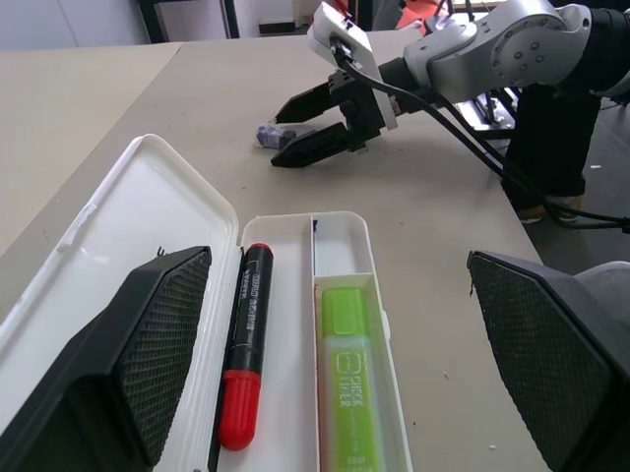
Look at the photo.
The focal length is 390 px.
camera-nearest of the case and the red marker at (241, 378) = The red marker.
the green marker at (350, 428) distance from lens = 7 inches.
